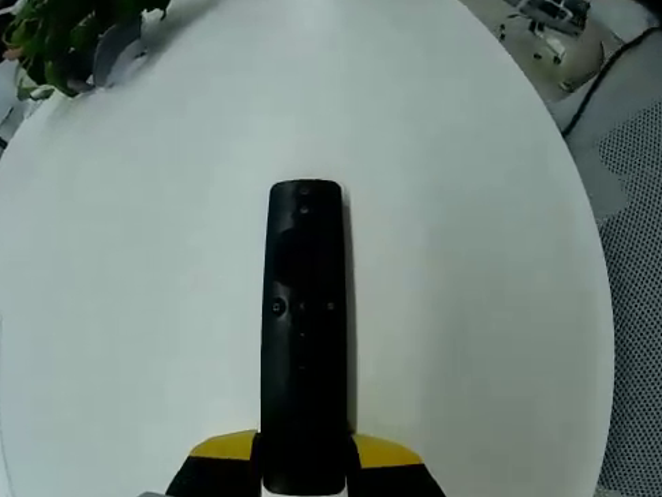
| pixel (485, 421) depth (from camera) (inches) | 4.2 |
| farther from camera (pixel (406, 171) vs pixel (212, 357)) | pixel (406, 171) |
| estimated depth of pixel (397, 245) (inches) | 5.7 |
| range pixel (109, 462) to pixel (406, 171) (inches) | 10.6 |
